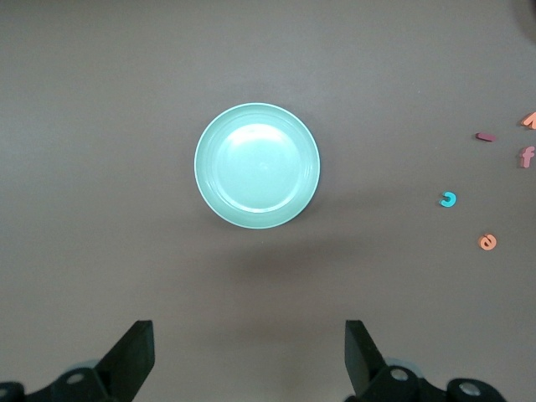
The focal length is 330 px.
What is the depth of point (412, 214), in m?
0.537
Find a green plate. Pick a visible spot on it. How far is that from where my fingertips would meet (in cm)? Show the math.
Where the fingertips would meet: pixel (250, 327), depth ≈ 16.4 cm
Green plate: pixel (257, 166), depth ≈ 52.5 cm
Ahead = object depth − fingertip depth = 52.5 − 16.4 = 36.1 cm
Right of the fingertips ≈ -1.1 cm
Down from the fingertips ≈ -12.4 cm
Straight-line distance = √(ahead² + right² + down²) = √(36.1² + (-1.1)² + (-12.4)²) = 38.2 cm
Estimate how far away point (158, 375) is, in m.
0.612
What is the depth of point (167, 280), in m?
0.576
